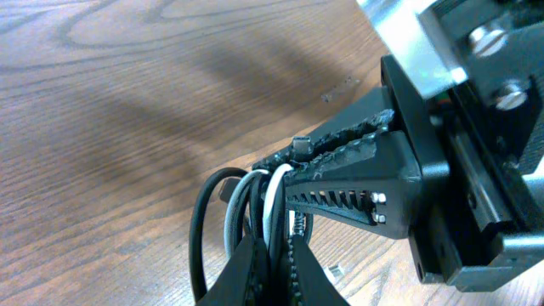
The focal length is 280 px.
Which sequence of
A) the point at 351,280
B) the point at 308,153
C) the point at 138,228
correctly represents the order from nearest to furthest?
1. the point at 308,153
2. the point at 138,228
3. the point at 351,280

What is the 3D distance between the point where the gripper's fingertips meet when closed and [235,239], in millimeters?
21

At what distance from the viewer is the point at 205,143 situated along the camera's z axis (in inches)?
12.48

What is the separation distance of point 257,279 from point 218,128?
0.877ft

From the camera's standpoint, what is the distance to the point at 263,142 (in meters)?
0.342

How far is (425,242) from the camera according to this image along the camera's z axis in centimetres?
12.2

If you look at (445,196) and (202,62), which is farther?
(202,62)

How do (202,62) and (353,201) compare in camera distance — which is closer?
(353,201)

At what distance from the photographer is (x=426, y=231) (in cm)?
12.4

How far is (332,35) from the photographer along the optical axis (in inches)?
17.85

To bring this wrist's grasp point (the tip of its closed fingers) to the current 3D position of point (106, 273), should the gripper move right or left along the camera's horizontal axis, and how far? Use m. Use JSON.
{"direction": "left", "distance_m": 0.149}

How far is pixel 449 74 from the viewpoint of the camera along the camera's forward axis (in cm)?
6.6

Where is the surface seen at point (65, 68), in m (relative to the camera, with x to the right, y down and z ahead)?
(-0.225, -0.091, 0.294)

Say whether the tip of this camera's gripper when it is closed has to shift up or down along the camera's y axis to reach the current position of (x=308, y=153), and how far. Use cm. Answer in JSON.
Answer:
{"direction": "up", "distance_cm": 3.4}

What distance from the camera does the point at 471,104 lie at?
10.3 centimetres

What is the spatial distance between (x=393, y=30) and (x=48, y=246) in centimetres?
30.3

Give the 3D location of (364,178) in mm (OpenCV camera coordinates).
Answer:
(35, 10, 108)

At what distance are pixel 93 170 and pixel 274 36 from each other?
29.5 cm

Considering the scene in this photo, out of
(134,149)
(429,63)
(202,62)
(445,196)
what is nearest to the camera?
(429,63)

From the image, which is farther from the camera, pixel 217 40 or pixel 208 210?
pixel 217 40

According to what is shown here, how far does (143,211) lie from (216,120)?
0.129 m

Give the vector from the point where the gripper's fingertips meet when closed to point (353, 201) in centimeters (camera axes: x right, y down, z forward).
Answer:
(4.1, -1.0, 4.3)

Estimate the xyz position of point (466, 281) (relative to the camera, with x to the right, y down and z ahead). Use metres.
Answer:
(0.074, 0.050, 0.105)

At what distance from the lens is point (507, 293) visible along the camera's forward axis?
15.24 inches

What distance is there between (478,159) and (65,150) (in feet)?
1.062

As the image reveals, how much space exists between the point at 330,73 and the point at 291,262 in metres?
0.383

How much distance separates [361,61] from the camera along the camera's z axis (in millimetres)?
453
